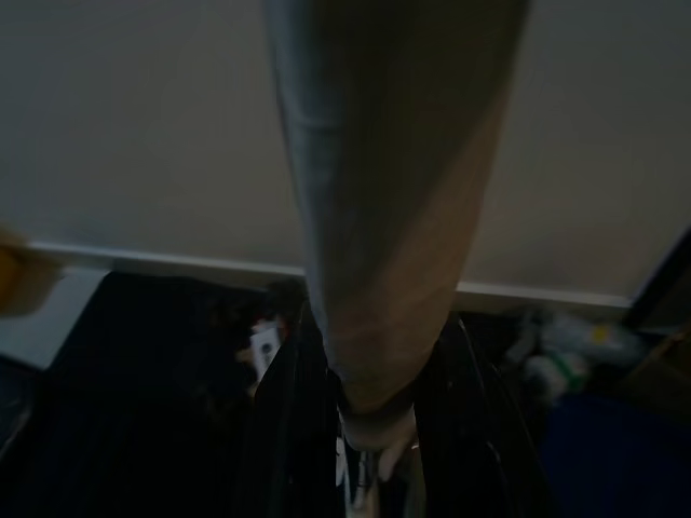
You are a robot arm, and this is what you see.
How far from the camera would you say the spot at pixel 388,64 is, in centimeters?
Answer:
Looks like 6.2 cm.
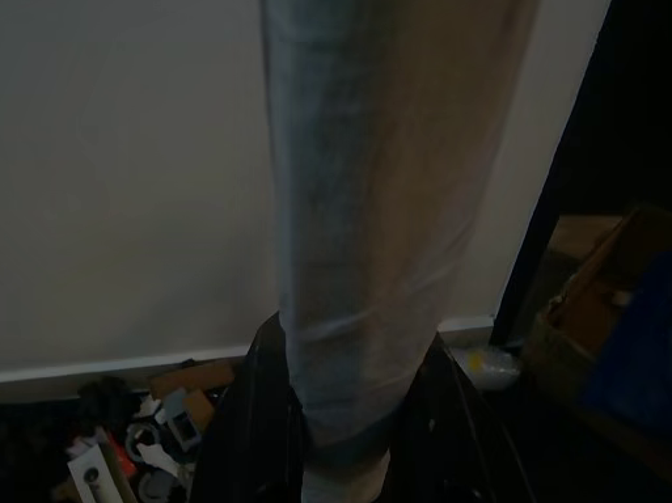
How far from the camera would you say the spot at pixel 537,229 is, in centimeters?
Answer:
Looks like 83.5 cm.
